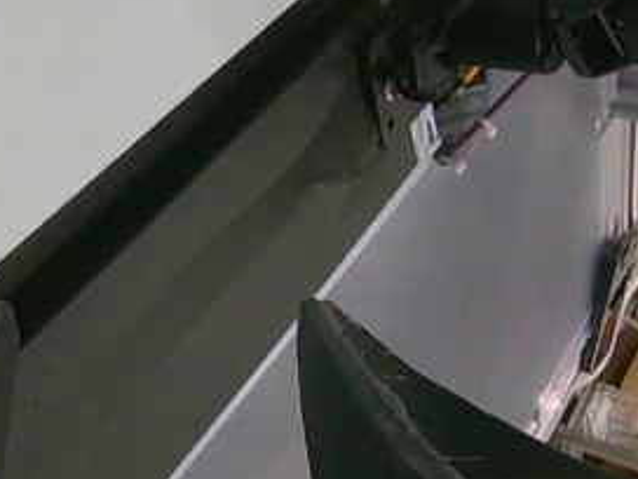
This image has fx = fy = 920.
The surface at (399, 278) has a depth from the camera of 58.4 cm.
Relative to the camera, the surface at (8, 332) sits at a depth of 14.1 cm.
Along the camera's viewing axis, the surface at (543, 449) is 9.3 cm out.
